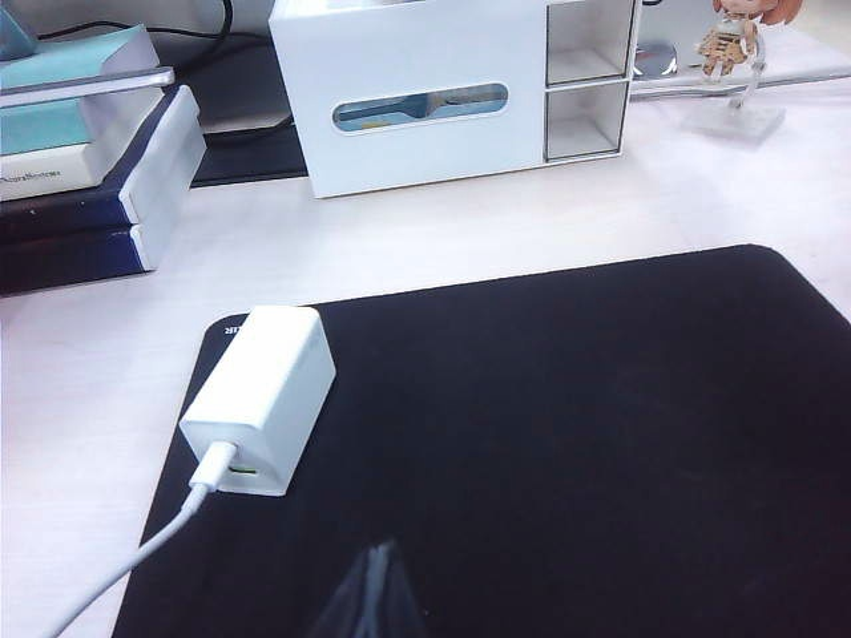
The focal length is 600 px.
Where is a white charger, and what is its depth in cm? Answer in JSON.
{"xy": [259, 400], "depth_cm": 22.8}
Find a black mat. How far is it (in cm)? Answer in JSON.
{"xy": [599, 440], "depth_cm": 24.6}
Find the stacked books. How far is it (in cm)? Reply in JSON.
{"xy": [80, 174], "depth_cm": 37.5}
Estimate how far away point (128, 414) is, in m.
0.289
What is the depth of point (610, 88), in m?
0.428
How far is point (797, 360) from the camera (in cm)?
27.1
